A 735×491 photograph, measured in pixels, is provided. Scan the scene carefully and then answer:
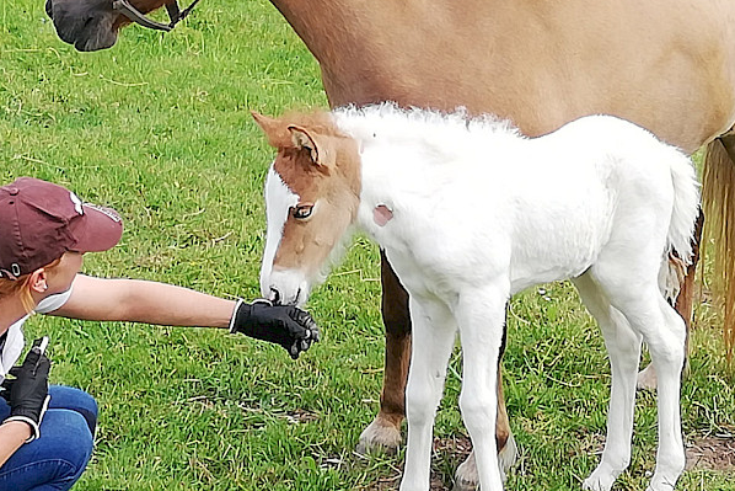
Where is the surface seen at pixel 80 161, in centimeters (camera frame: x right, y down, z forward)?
(-137, -40, 621)

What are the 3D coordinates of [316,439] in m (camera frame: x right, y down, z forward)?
(-0.16, 0.60, 4.11)

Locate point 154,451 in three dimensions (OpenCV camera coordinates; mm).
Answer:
(-635, 610, 3901)

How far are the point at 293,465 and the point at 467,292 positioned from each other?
3.22ft

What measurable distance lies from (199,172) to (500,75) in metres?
3.10

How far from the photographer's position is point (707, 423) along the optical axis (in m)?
4.45

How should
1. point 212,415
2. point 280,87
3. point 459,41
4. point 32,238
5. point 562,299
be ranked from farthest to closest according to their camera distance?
point 280,87 > point 562,299 > point 212,415 > point 459,41 > point 32,238

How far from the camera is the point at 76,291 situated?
3349 mm

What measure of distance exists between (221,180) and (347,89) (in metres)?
2.83

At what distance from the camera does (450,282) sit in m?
3.20

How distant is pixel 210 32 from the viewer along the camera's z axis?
27.7ft

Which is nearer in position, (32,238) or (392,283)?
(32,238)

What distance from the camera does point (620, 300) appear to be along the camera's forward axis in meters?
3.55

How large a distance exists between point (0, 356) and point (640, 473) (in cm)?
201

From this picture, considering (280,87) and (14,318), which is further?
(280,87)

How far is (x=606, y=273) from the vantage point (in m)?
3.51

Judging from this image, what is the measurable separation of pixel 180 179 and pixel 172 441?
93.7 inches

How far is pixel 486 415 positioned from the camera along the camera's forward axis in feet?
10.9

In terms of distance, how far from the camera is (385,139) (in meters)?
3.16

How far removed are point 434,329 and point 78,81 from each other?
4420mm

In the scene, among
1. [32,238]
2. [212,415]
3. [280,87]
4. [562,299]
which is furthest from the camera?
[280,87]

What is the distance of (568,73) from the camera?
11.4ft

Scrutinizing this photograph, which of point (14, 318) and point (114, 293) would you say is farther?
point (114, 293)
